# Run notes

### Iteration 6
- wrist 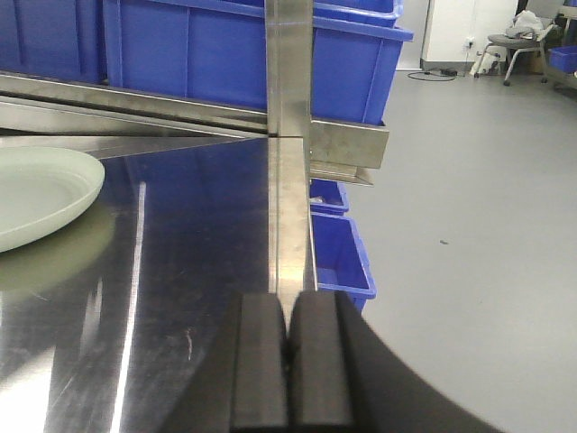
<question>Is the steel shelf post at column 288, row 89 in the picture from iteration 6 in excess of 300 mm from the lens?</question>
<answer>yes</answer>
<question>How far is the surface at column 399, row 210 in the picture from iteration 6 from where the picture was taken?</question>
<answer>roughly 2202 mm</answer>

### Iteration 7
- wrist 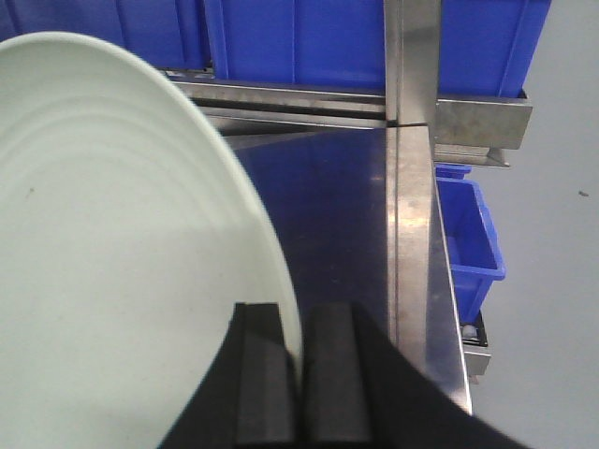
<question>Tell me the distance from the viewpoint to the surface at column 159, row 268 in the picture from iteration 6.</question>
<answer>roughly 367 mm</answer>
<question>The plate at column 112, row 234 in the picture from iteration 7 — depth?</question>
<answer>roughly 159 mm</answer>
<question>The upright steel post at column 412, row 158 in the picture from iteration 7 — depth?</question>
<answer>roughly 528 mm</answer>
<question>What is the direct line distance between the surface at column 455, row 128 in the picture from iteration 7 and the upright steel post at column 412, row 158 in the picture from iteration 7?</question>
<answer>roughly 150 mm</answer>
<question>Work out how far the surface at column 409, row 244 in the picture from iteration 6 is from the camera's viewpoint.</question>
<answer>roughly 1930 mm</answer>
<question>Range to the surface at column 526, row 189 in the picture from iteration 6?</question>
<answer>roughly 2453 mm</answer>
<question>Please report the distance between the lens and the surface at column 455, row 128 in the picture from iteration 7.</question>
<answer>roughly 639 mm</answer>
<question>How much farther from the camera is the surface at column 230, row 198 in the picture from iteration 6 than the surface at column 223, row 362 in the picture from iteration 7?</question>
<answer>396 mm</answer>
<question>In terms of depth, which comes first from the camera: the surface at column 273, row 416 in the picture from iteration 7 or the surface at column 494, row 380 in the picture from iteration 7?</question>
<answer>the surface at column 273, row 416 in the picture from iteration 7</answer>
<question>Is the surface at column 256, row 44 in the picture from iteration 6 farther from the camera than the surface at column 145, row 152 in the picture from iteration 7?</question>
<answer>yes</answer>
